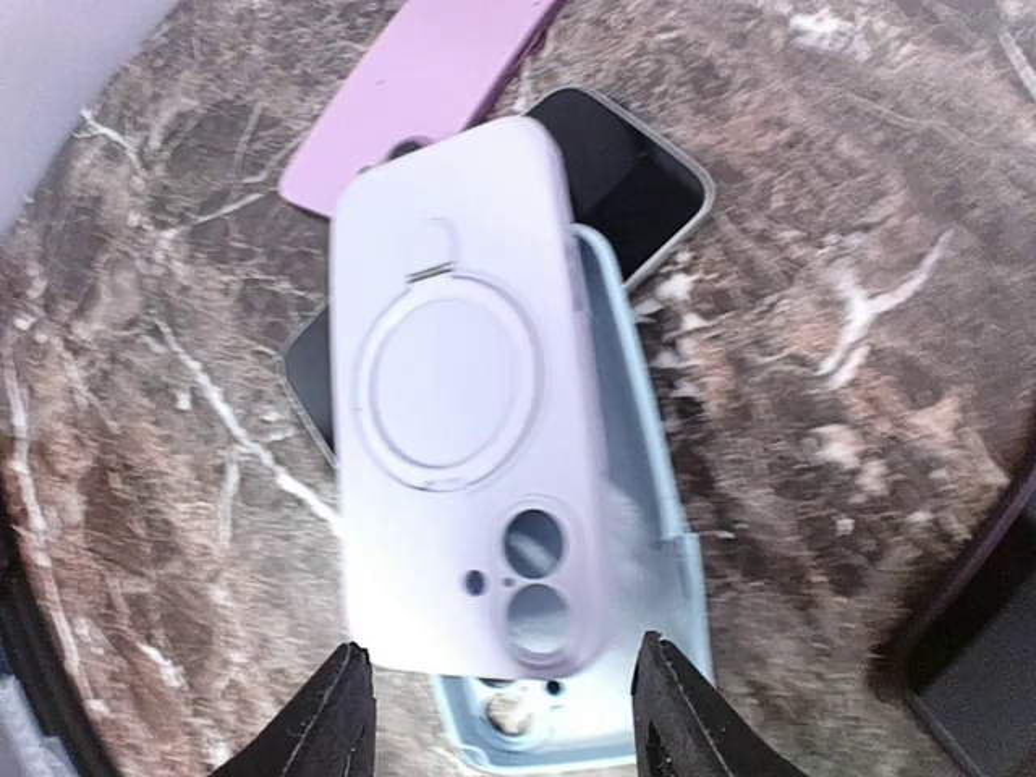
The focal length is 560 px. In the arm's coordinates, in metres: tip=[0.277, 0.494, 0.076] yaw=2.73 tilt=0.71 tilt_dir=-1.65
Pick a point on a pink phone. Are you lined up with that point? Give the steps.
Pink phone: pixel (444, 57)
Going straight down, the gripper lands at: (539, 639)
Offset right in the image ≈ -0.037 m
Offset up in the image ≈ 0.201 m
Image right, in the arm's axes = (cos(yaw), sin(yaw)) = (cos(2.73), sin(2.73)) = (-0.916, 0.400)
Image up, in the arm's axes = (-sin(yaw), cos(yaw)) = (-0.400, -0.916)
Move = offset right * image right + offset up * image up = -0.037 * (-0.916, 0.400) + 0.201 * (-0.400, -0.916) = (-0.047, -0.199) m
Target = tip + move = (0.277, 0.494) + (-0.047, -0.199) = (0.230, 0.295) m
Length of the move = sqrt((-0.047)^2 + (-0.199)^2) = 0.204 m
Lined up (within 0.02 m)? 0.204 >= 0.02, so no
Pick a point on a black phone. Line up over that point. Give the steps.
Black phone: pixel (638, 190)
Going straight down, the gripper lands at: (539, 639)
Offset right in the image ≈ 0.029 m
Offset up in the image ≈ 0.123 m
Image right, in the arm's axes = (cos(yaw), sin(yaw)) = (cos(2.73), sin(2.73)) = (-0.916, 0.400)
Image up, in the arm's axes = (-sin(yaw), cos(yaw)) = (-0.400, -0.916)
Move = offset right * image right + offset up * image up = 0.029 * (-0.916, 0.400) + 0.123 * (-0.400, -0.916) = (-0.076, -0.101) m
Target = tip + move = (0.277, 0.494) + (-0.076, -0.101) = (0.201, 0.393) m
Length of the move = sqrt((-0.076)^2 + (-0.101)^2) = 0.126 m
Lined up before the move (within 0.02 m)? 0.126 >= 0.02, so no
